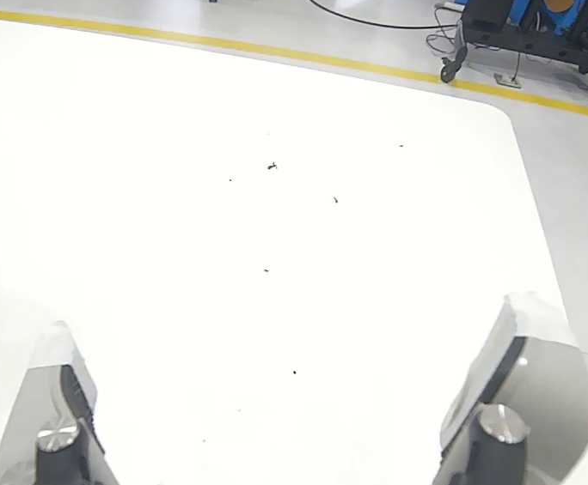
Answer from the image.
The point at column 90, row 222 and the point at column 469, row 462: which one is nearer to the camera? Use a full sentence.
In the comparison between the point at column 90, row 222 and the point at column 469, row 462, the closer to the camera is the point at column 469, row 462.

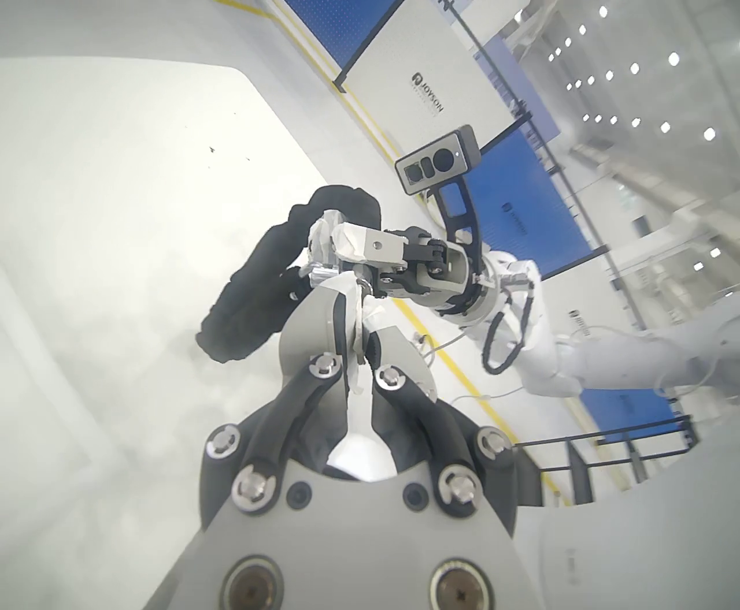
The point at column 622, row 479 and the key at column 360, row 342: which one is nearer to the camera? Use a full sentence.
In the comparison between the point at column 622, row 479 and the key at column 360, row 342, the closer to the camera is the key at column 360, row 342.

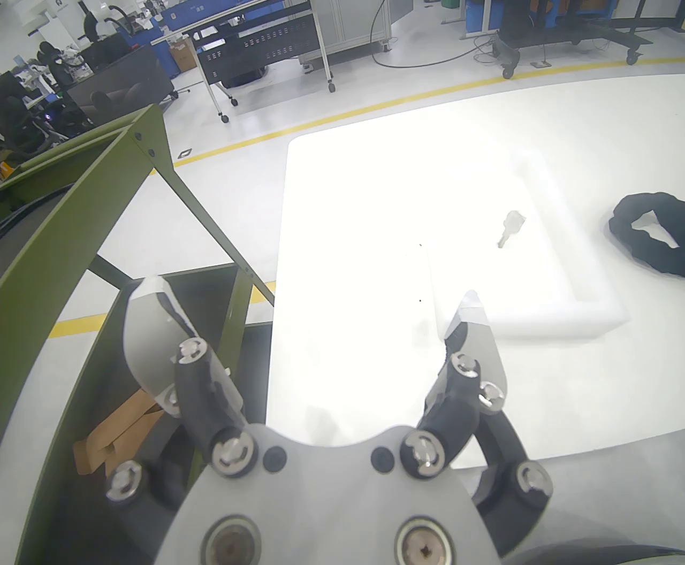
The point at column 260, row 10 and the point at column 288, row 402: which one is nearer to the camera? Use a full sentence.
In the comparison between the point at column 260, row 10 and the point at column 288, row 402, the closer to the camera is the point at column 288, row 402.

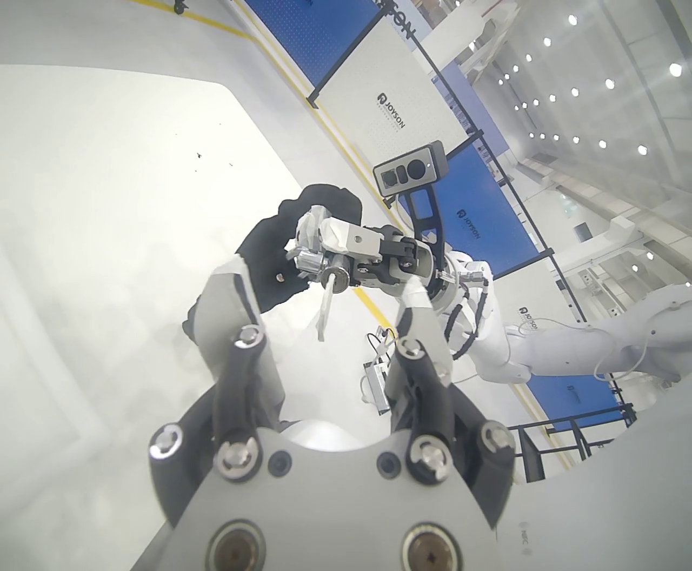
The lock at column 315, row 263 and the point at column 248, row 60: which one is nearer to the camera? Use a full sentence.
In the comparison between the lock at column 315, row 263 and the point at column 248, row 60, the closer to the camera is the lock at column 315, row 263.

